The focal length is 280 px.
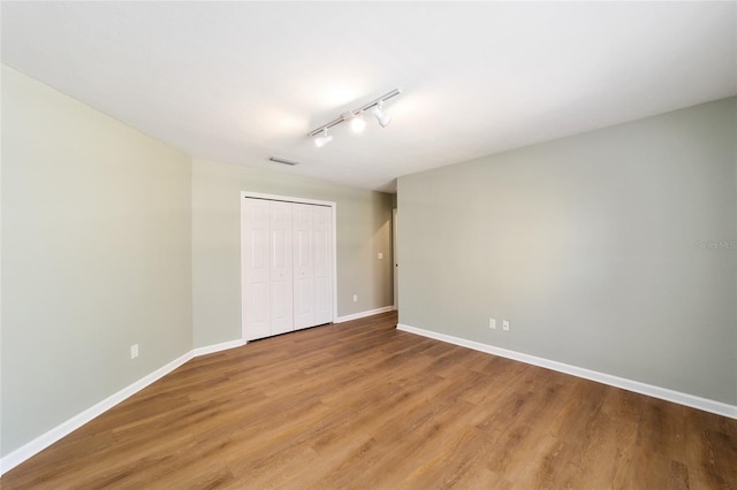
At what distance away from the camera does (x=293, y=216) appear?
4402mm

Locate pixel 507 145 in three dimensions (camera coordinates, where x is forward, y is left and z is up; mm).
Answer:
(3168, -1593, 1144)

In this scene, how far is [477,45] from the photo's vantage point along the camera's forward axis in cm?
158

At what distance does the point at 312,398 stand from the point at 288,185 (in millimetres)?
3043

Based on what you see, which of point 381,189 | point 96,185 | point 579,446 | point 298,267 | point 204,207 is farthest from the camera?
point 381,189

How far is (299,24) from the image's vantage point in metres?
1.41

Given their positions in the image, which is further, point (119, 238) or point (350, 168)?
point (350, 168)

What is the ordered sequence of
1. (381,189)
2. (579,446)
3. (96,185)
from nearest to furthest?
(579,446)
(96,185)
(381,189)

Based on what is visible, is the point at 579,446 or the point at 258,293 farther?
the point at 258,293

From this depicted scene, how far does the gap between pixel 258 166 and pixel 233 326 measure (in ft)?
7.29

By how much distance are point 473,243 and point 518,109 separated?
176 centimetres

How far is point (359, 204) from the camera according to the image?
5270 mm

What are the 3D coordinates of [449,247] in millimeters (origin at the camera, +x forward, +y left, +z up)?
(3936, -1158, -41)

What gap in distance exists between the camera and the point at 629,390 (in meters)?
2.53

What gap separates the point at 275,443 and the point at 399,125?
2743mm

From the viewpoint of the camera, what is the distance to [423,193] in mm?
4246

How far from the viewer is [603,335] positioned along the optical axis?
2.68 meters

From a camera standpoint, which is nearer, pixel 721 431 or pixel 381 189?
pixel 721 431

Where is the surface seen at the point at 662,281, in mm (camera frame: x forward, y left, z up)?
(2404, -2564, -316)

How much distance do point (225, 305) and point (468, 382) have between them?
3113 mm

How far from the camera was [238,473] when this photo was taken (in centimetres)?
163

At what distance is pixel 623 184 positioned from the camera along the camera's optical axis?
8.49 feet

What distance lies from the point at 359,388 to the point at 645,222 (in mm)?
3011
